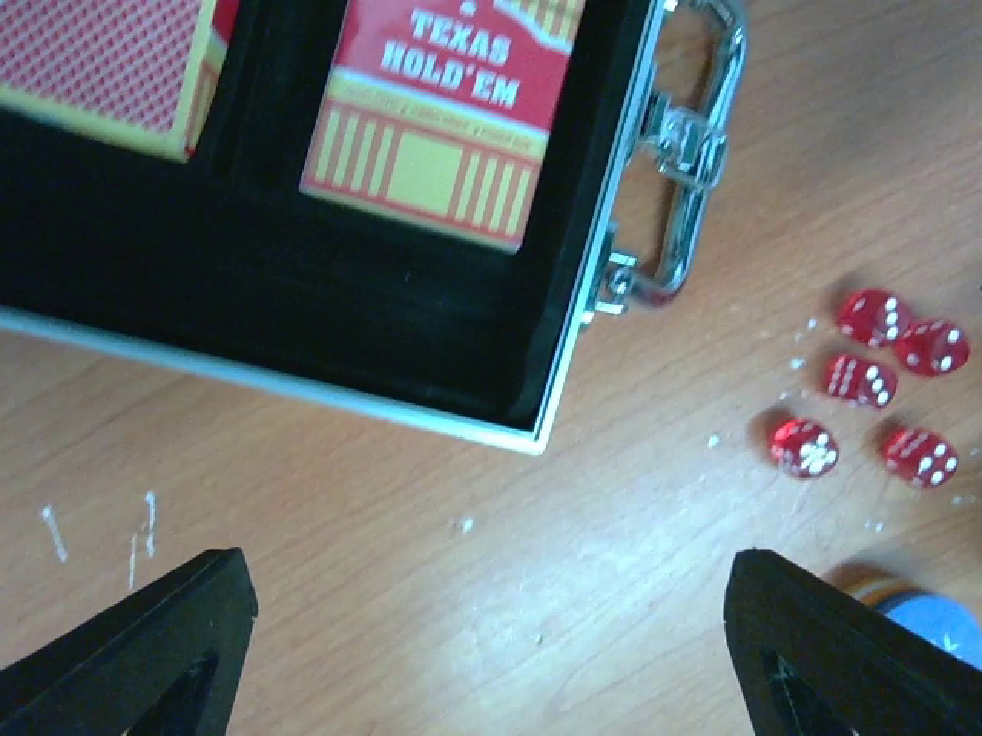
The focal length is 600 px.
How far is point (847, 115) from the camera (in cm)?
21.0
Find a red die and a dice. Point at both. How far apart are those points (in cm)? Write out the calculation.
Red die: at (803, 445), depth ≈ 20.1 cm
Dice: at (864, 382), depth ≈ 20.4 cm
Difference in the image plane ≈ 3.1 cm
Depth difference = 20.4 − 20.1 = 0.3 cm
Distance = √(difference in the image plane² + depth difference²) = √(3.1² + 0.3²) = 3.1 cm
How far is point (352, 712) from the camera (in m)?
0.207
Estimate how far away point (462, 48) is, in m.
0.167
